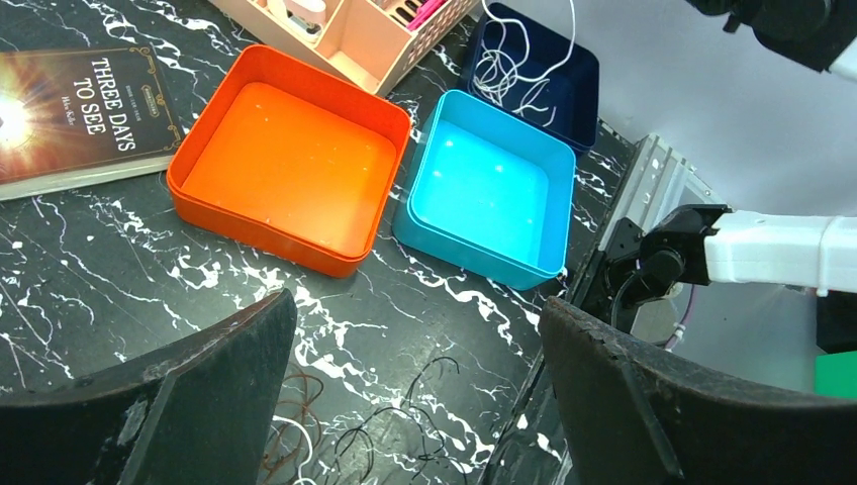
How far do the fingertips need to slide left or right to match up with the shallow orange plastic tray located at (284, 166) (inches)?

left: 5.5

Would the hand remain short of the shallow orange plastic tray located at (284, 166) following a 20 inches forward move along its axis?

nope

